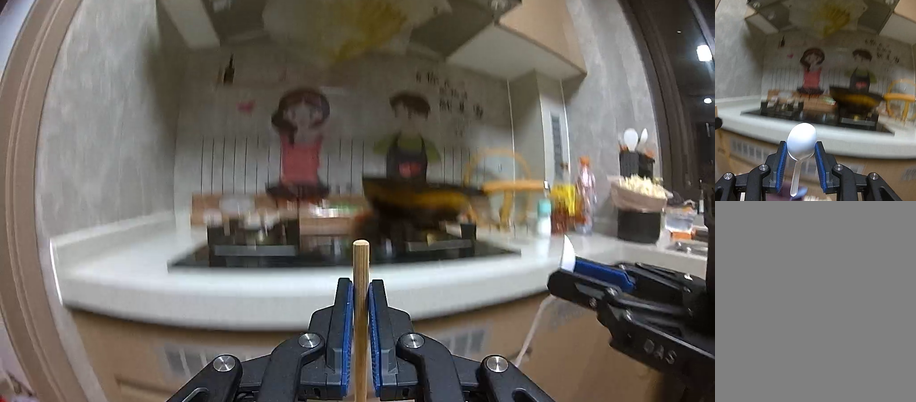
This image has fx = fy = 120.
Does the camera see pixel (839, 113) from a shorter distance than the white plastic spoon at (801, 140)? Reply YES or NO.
NO
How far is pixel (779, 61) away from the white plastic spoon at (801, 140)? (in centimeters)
99.2 centimetres
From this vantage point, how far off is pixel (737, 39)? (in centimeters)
62.3 centimetres
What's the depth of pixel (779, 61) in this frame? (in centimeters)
97.4 centimetres
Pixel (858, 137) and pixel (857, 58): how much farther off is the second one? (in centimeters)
53.3 centimetres
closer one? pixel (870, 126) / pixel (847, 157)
Pixel (847, 157)
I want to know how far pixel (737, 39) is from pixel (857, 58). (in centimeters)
88.9 centimetres
